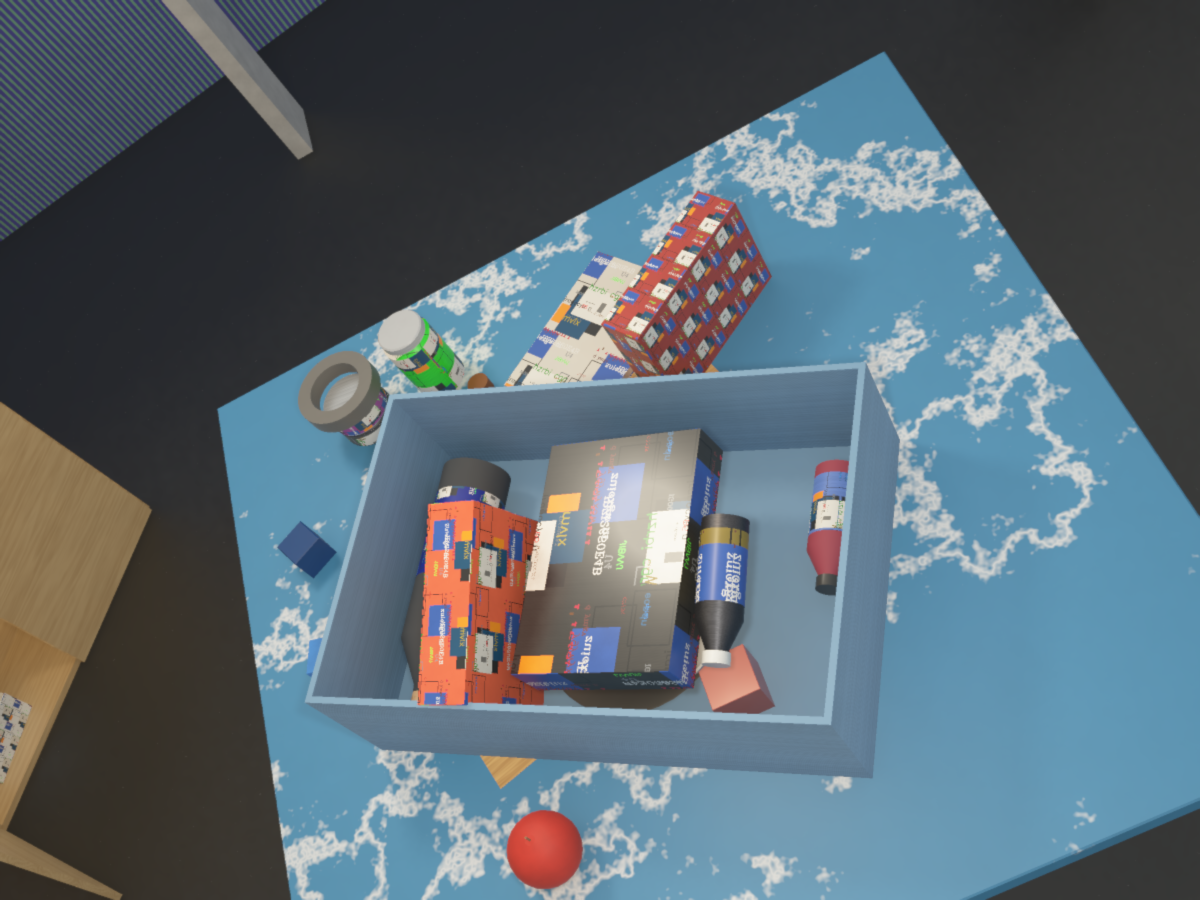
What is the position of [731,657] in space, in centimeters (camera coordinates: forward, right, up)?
(149.3, 14.1, -22.3)

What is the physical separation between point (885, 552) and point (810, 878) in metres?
0.356

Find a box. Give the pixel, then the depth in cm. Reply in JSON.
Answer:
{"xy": [689, 292], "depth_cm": 167.7}

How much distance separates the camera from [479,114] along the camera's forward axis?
3.626 meters

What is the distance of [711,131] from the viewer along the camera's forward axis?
3267mm

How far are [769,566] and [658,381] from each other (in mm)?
248

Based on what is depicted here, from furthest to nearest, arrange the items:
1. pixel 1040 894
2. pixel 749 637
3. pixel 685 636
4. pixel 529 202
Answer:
pixel 529 202
pixel 1040 894
pixel 749 637
pixel 685 636

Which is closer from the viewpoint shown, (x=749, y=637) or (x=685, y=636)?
(x=685, y=636)

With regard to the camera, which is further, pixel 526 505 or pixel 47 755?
pixel 47 755

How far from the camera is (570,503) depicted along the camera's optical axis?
5.152 ft

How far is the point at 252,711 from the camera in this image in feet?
9.707

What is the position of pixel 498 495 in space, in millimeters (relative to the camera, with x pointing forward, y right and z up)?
(1731, -127, -57)

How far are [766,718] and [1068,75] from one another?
6.881 ft

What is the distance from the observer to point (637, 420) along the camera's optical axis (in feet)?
5.453

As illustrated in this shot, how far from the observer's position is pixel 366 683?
1643mm

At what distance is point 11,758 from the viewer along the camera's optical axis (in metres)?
3.135

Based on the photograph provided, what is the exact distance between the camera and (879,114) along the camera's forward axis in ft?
6.122

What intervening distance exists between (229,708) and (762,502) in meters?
1.744
